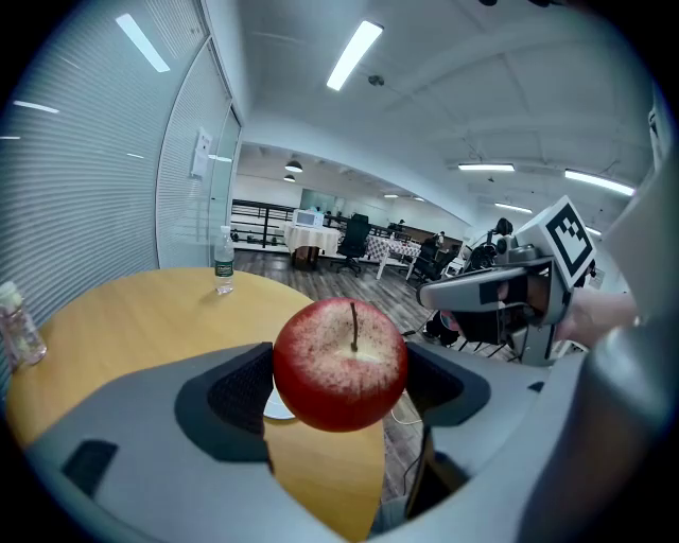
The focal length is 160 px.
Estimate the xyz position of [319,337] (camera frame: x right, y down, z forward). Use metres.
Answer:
(-0.011, 0.037, 0.083)

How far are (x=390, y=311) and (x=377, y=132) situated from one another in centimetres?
373.5

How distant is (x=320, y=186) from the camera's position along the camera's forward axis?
14.111ft

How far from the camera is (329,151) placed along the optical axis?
2.81 metres

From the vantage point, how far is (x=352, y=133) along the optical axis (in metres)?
2.77

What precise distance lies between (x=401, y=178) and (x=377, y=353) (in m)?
4.50

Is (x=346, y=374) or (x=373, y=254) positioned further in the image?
(x=373, y=254)

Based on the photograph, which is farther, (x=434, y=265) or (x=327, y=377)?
(x=434, y=265)

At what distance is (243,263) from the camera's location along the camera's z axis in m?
2.47

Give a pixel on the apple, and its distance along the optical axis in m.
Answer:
[342,364], 0.074 m

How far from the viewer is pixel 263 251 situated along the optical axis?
10.435 ft

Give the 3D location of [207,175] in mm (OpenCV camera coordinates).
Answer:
(-1509, -1084, 1363)

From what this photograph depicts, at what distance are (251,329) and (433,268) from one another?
346.9 centimetres

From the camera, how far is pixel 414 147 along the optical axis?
3274 mm

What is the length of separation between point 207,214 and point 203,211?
0.478 ft

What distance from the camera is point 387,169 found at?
11.013 feet

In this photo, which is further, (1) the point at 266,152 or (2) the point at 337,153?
(1) the point at 266,152

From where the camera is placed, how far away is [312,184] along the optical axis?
4.22m
